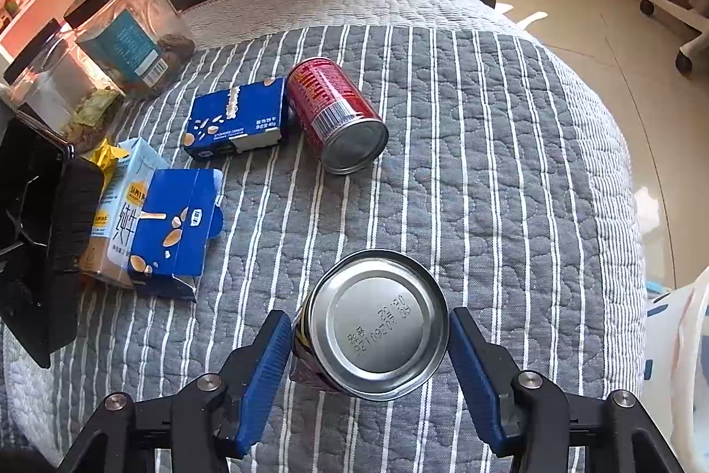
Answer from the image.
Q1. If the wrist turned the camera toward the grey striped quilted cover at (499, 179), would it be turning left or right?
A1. Right.

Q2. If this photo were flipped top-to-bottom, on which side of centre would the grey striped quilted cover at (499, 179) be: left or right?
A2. Right.

